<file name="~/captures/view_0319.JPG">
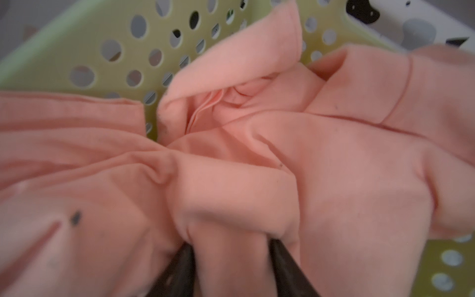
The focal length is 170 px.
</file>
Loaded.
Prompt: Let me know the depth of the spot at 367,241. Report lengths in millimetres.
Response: Looks like 80mm.

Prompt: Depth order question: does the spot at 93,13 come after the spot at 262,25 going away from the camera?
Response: no

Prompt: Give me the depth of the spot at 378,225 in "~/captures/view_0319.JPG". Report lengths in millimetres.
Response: It's roughly 81mm from the lens.

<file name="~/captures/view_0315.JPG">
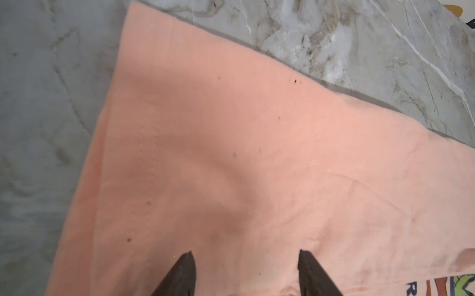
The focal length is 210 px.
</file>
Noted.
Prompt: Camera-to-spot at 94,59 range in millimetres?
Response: It's about 103mm away.

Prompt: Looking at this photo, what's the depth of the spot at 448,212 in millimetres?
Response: 200mm or so.

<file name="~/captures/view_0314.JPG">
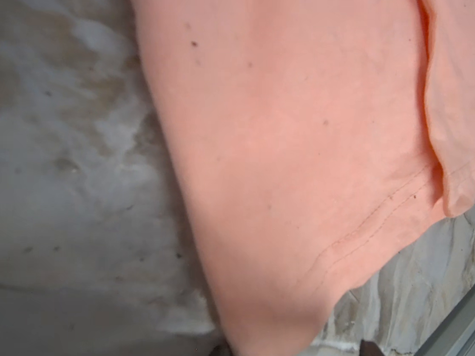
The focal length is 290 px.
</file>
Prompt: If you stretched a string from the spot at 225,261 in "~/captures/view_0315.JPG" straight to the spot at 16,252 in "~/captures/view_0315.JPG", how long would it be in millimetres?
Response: Looks like 84mm.

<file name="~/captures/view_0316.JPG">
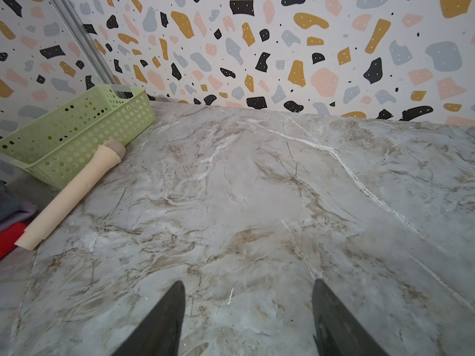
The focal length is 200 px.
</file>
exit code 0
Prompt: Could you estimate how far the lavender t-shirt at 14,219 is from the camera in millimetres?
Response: Roughly 367mm from the viewpoint.

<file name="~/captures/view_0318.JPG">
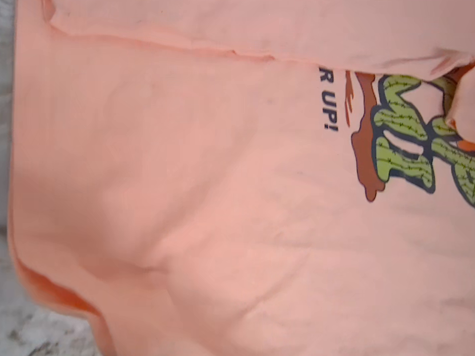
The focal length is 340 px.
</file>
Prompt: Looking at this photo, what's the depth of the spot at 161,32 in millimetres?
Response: Depth: 224mm.

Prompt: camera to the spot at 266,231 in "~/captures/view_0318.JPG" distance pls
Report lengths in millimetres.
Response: Looks like 236mm.

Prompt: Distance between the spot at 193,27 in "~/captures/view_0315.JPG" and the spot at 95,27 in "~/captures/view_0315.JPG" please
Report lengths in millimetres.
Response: Estimated: 47mm.

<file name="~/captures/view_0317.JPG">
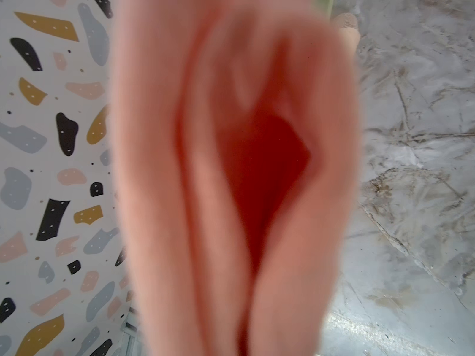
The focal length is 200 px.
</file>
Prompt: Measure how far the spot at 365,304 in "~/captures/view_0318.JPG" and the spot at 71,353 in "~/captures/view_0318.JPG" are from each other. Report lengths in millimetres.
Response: Roughly 208mm.

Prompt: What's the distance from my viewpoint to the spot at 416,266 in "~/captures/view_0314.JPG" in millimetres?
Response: That's 140mm.

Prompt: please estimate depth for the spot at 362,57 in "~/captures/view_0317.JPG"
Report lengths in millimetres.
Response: 321mm, roughly.

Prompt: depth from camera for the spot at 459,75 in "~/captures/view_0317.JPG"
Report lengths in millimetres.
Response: Looks like 275mm.

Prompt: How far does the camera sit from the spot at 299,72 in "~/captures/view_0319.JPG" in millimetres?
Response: The spot at 299,72 in "~/captures/view_0319.JPG" sits about 103mm away.

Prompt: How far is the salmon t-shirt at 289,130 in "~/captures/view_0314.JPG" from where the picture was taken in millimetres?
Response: Somewhere near 95mm.

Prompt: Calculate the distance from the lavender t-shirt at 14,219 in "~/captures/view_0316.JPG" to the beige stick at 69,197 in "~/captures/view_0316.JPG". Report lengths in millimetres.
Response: Around 83mm, point to point.

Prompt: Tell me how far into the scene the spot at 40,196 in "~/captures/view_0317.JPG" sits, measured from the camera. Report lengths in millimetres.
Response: It's roughly 259mm from the lens.

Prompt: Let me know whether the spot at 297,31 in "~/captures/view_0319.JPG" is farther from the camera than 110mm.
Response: no

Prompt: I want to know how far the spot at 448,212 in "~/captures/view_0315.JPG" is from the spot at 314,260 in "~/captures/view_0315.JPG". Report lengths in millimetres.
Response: Approximately 211mm.

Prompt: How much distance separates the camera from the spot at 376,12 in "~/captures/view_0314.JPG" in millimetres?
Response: 111mm or so.

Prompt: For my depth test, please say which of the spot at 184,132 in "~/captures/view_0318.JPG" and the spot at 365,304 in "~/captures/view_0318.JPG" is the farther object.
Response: That would be the spot at 365,304 in "~/captures/view_0318.JPG".

